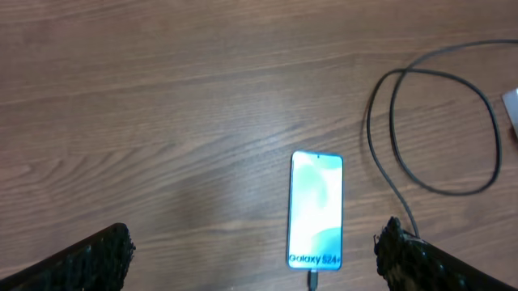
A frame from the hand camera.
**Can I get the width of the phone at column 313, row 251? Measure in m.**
I'd put it at 0.074 metres.

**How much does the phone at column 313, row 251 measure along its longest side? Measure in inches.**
I'd guess 6.2 inches.

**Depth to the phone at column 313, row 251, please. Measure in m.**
That's 0.353 metres.

